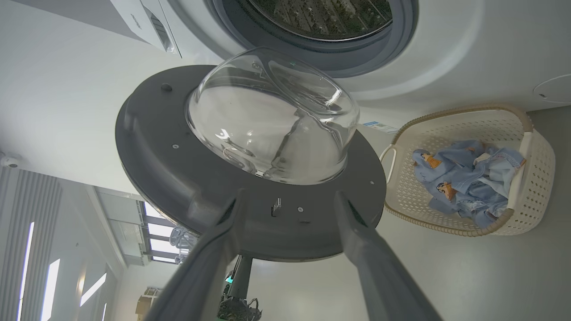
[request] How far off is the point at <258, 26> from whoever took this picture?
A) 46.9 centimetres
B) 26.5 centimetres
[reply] A) 46.9 centimetres
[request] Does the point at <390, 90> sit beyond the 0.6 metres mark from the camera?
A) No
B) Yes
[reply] A) No
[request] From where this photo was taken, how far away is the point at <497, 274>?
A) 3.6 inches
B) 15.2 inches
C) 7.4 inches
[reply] B) 15.2 inches
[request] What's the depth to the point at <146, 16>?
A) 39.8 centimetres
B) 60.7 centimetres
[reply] A) 39.8 centimetres
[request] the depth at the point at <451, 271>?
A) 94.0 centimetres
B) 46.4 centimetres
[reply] B) 46.4 centimetres
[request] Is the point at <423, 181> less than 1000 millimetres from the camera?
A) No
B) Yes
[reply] B) Yes
